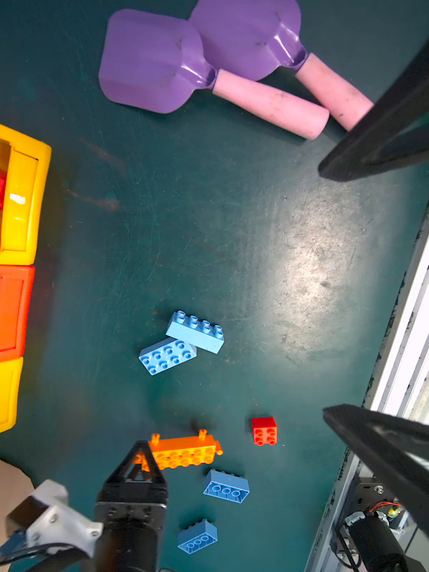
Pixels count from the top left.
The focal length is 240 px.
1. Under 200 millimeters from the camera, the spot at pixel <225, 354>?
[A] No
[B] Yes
A
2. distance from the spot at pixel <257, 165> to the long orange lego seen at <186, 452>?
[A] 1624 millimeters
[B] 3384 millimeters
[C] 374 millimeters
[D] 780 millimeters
C
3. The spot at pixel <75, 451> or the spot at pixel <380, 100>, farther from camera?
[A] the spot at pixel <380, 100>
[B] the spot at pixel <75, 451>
B
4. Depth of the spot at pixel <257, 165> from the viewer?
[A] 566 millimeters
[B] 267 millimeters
B
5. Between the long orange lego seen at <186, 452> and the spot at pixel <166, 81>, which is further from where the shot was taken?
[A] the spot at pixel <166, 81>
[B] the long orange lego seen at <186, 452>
B
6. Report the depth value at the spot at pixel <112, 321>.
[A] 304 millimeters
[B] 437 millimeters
A
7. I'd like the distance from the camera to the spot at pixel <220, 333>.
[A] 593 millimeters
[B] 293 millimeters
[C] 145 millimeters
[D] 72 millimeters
B
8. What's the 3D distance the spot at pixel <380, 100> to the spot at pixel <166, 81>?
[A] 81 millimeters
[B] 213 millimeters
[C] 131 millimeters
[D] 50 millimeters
B
